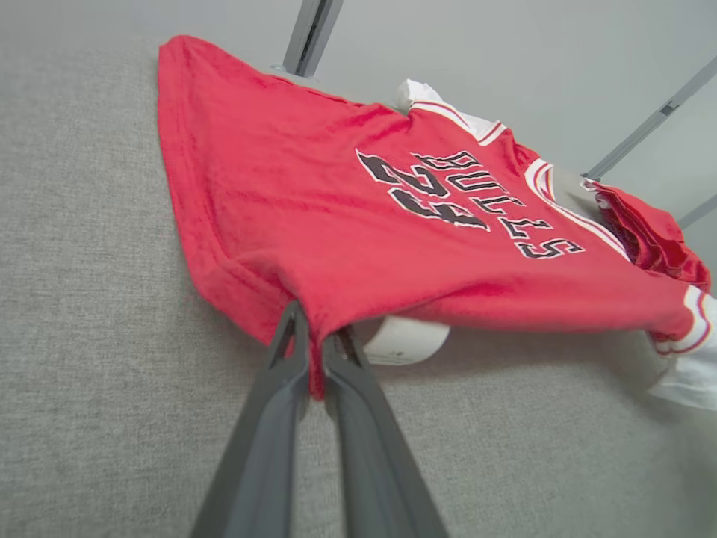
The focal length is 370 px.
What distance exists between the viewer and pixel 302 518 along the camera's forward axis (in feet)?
0.44

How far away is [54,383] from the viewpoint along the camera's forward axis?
119 mm

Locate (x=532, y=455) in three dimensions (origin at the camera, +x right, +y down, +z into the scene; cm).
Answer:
(9.8, 10.5, 20.8)

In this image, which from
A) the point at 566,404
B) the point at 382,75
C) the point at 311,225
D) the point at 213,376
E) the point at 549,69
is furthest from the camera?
the point at 549,69

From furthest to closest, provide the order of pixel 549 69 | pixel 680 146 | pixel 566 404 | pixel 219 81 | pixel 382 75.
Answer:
pixel 680 146 > pixel 549 69 > pixel 382 75 > pixel 219 81 > pixel 566 404

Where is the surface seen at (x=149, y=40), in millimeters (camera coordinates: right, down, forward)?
(-177, -196, 298)

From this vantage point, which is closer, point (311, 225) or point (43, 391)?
point (43, 391)

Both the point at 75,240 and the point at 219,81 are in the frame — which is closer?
the point at 75,240

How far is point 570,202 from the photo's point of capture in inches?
19.13

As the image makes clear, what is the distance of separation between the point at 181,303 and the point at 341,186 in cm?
13.0

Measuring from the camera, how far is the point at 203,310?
6.42 inches

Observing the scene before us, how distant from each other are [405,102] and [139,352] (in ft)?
1.28

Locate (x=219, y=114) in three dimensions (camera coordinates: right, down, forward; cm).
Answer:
(-9.7, -10.8, 25.0)

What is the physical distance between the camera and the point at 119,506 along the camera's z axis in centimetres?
11.0

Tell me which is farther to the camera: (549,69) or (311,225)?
(549,69)

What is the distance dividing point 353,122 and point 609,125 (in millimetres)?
1063

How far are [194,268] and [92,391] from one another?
66mm

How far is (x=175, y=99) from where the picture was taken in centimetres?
24.6

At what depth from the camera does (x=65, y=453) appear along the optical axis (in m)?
0.11

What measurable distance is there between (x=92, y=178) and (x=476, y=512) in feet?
0.83

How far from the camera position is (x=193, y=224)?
182 mm

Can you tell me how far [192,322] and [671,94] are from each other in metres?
1.36

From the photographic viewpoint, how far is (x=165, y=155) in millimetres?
210
